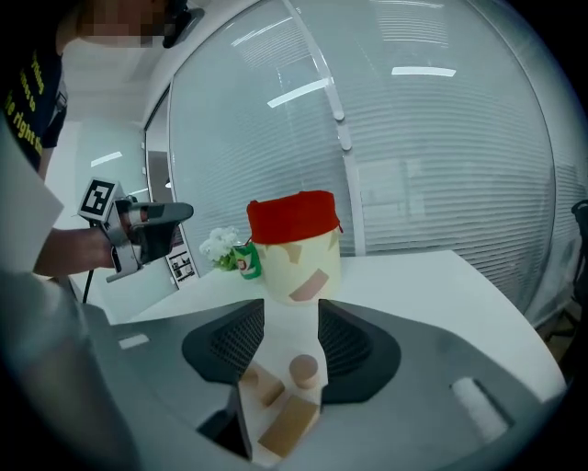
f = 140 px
Where along the depth axis is the point at (372, 143), counting from the camera, in millimetres? Reply in plain English. The estimated depth of the point at (372, 143) from the camera is 324 mm.
Between the point at (336, 263) and the point at (275, 278), how far is it, in millimetres? Reply in plain English. The distance from the point at (275, 278) to the point at (336, 263) is 122 mm.
depth from camera for the point at (333, 305)
Report lengths in millimetres. Reply in plain English. Along the camera's viewing axis, the point at (333, 305) is 79 mm out.
How far away from the viewer does the point at (336, 263) sit, in millimetres? Reply in plain English. The point at (336, 263) appears at a camera distance of 261 mm.
